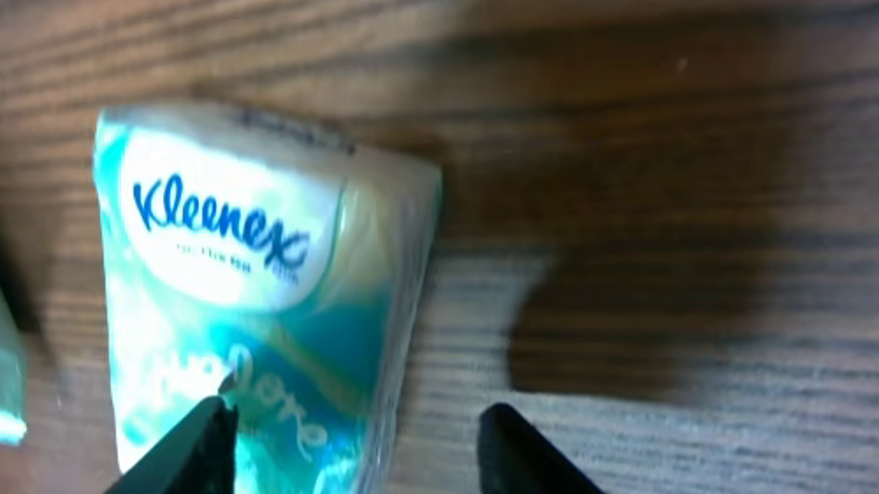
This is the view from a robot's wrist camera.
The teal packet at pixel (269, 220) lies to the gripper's left.
